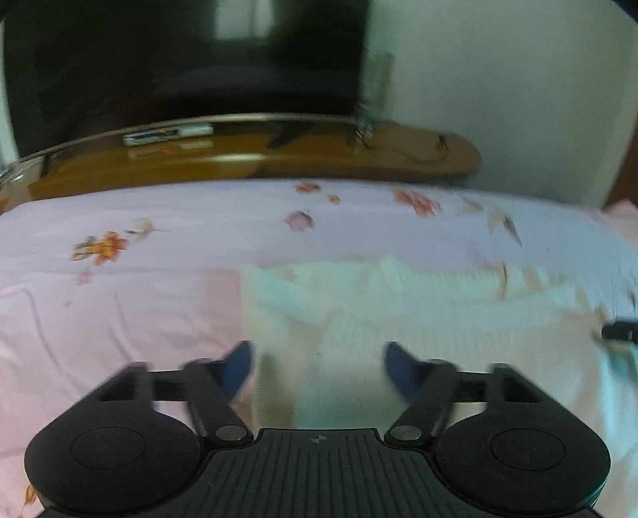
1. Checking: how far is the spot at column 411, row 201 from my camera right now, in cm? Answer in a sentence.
Relative to the camera, the spot at column 411, row 201 sits at a depth of 38.9 centimetres.
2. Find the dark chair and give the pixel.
This image doesn't seem to have a dark chair in it.
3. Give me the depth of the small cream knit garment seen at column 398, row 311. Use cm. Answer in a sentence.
The small cream knit garment seen at column 398, row 311 sits 24.3 centimetres from the camera.
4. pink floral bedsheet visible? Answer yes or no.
Yes
